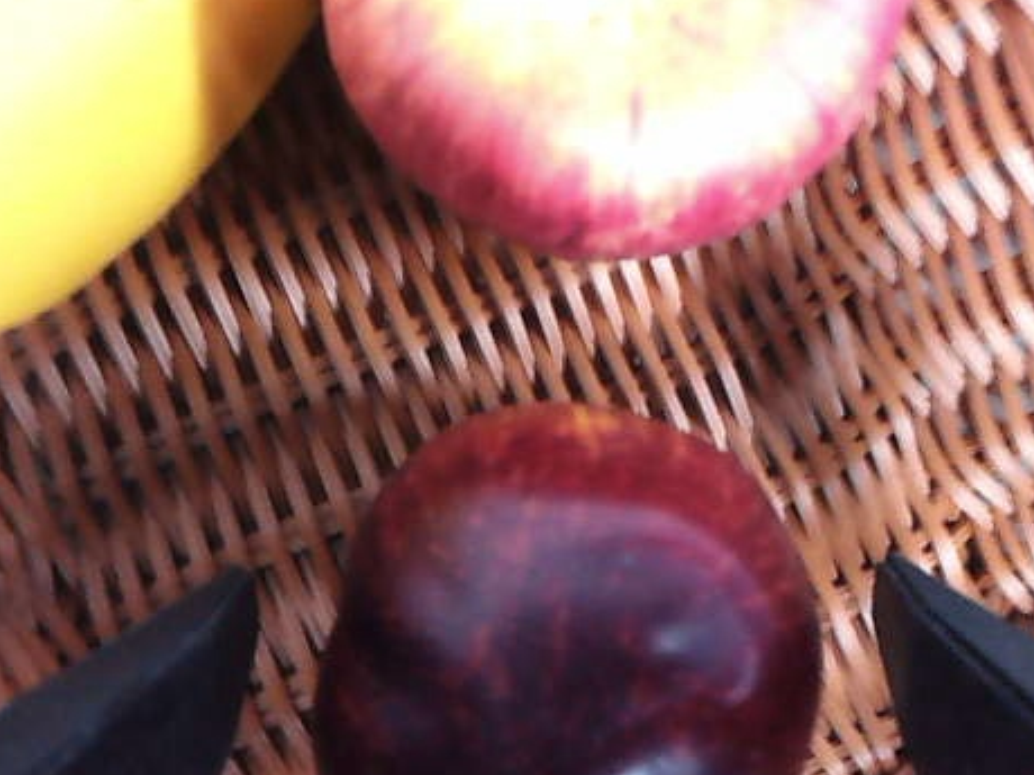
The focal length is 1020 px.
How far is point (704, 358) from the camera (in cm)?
16.7
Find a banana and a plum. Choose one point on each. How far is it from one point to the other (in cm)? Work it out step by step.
Banana: at (48, 75), depth ≈ 10.7 cm
Plum: at (569, 648), depth ≈ 9.9 cm
Difference in the image plane ≈ 8.0 cm
Depth difference = 10.7 - 9.9 = 0.8 cm
Total distance = sqrt(difference in the image plane^2 + depth difference^2) = sqrt(8.0^2 + 0.8^2) = 8.0 cm
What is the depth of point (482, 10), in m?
0.103
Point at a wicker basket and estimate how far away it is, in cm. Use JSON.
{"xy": [1003, 322], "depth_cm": 14.8}
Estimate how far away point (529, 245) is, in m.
0.117
